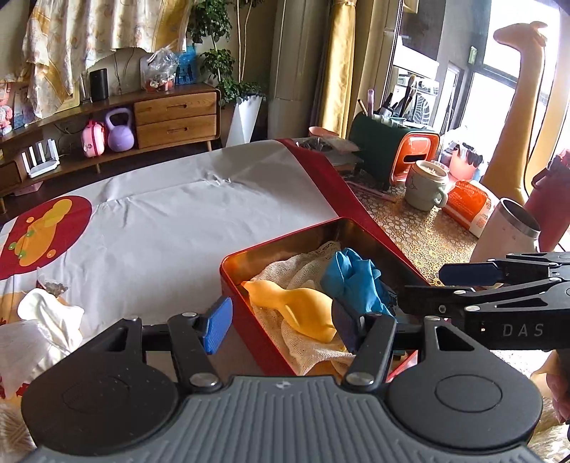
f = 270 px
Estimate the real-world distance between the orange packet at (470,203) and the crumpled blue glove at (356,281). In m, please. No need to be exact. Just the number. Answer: 0.38
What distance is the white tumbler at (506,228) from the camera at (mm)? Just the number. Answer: 268
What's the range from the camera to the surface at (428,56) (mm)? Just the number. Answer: 1466
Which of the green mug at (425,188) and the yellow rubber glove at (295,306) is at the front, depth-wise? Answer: yellow rubber glove
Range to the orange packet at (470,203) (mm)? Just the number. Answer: 437
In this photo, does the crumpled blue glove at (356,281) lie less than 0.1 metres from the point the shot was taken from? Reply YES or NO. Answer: NO
